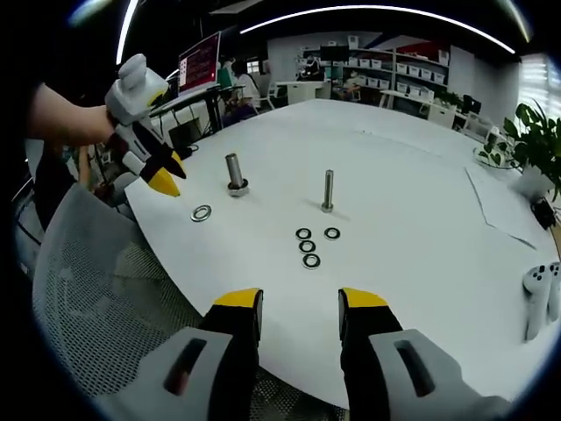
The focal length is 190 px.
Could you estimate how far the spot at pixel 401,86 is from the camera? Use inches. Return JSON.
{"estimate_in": 134.2}
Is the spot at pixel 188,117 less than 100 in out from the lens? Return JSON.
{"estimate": true}
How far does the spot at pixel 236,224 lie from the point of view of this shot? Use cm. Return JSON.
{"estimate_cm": 24.7}
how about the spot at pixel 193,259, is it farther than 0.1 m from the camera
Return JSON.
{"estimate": true}
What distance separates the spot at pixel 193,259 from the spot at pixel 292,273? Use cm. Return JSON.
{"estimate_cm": 12.6}
